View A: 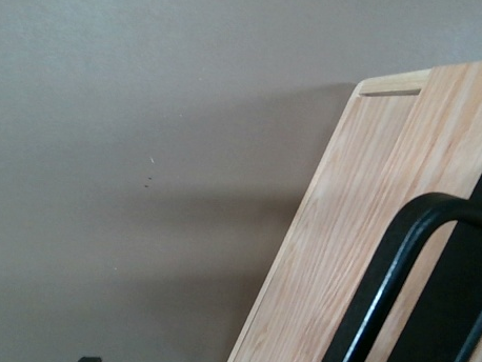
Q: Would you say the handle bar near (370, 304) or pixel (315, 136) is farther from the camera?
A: pixel (315, 136)
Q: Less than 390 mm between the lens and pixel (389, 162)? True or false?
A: true
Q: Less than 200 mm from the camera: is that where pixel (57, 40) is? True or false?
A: false
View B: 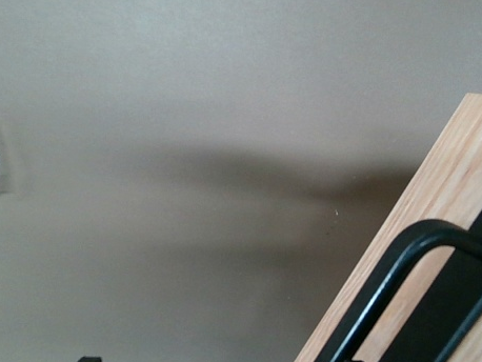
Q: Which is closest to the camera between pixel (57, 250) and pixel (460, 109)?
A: pixel (460, 109)
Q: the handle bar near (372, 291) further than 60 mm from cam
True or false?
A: true
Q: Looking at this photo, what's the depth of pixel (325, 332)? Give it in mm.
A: 211 mm
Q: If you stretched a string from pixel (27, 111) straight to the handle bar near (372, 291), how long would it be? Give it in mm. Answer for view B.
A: 345 mm
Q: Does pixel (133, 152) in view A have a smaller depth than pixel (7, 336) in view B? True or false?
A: true
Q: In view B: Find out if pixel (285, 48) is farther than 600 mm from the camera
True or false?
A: false
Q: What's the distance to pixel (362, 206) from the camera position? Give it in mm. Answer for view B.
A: 403 mm
